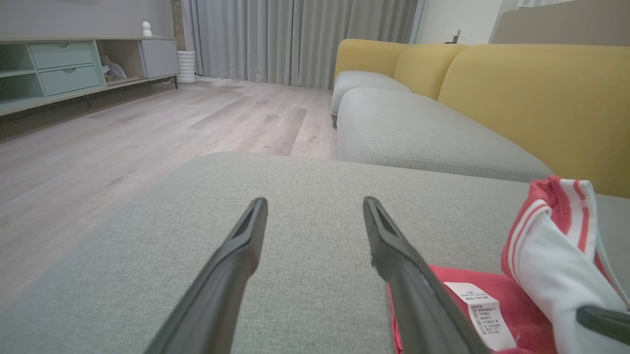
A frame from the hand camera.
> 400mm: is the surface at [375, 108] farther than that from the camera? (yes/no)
yes
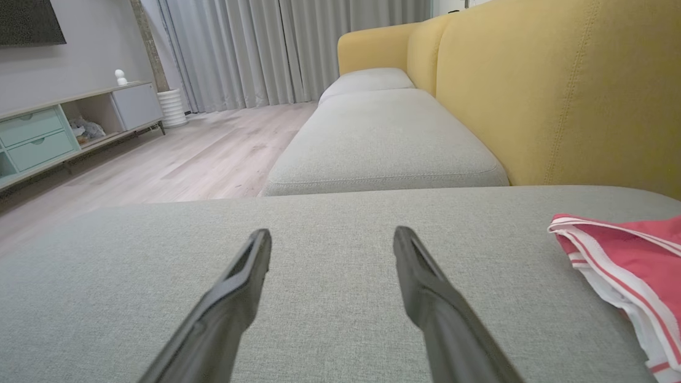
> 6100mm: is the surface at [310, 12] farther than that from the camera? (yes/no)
no
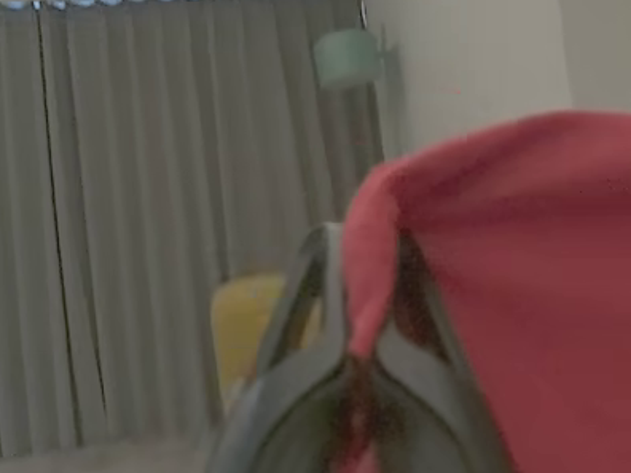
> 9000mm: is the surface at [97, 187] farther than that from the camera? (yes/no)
no
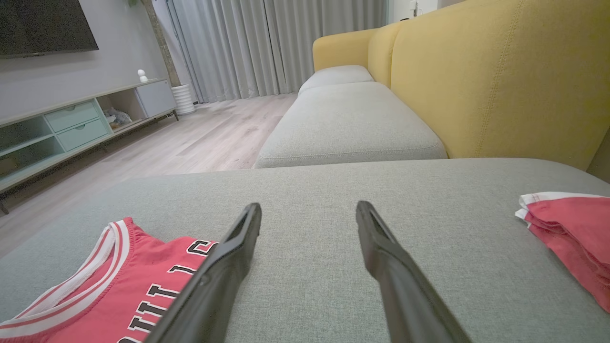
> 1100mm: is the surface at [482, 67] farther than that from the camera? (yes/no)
no
